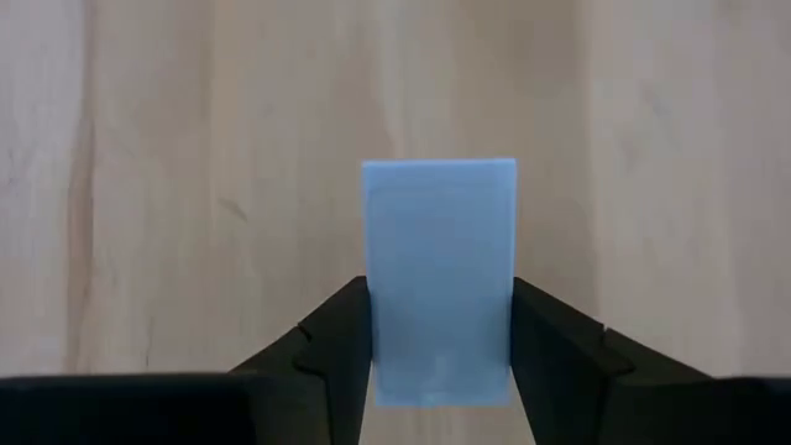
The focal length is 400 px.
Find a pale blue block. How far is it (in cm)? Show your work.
Position in the image: (438, 203)
Opposite edges: (439, 161), (442, 405)
Size in pixels = √((442 − 439)² + (405 − 161)²) = 244 px
Physical size ≈ 5.8 cm
Depth = focal length × physical size / size in pixels = 400 × 5.8 / 244 = 9.5 cm
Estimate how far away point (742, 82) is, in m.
0.14
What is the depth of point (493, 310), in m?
0.09
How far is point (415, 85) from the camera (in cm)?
14.5
